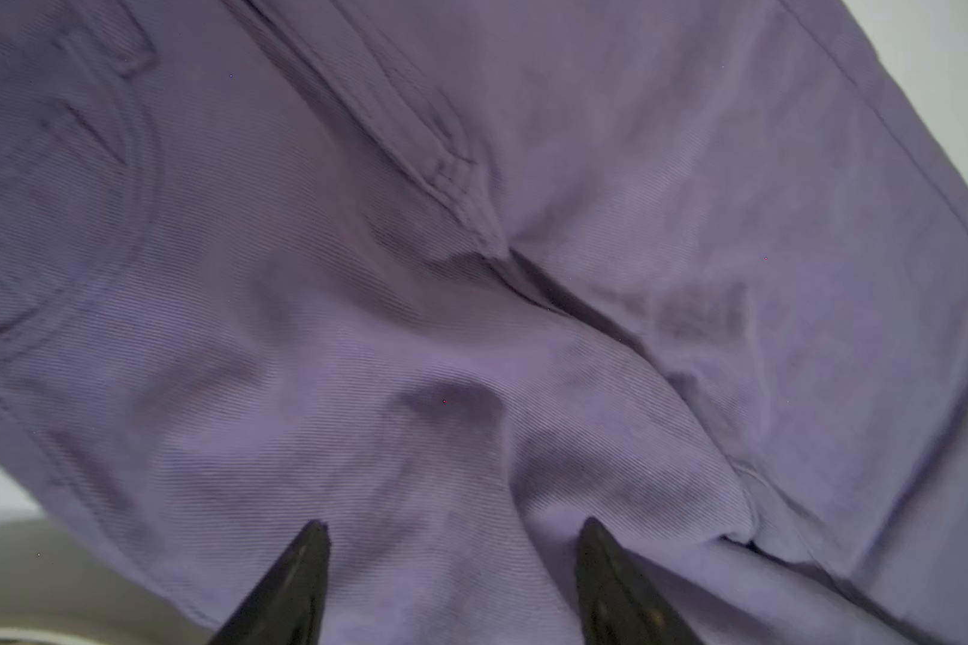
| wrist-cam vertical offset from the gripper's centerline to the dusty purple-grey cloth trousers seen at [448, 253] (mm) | 27 up |
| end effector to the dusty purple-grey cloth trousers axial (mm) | 108 |
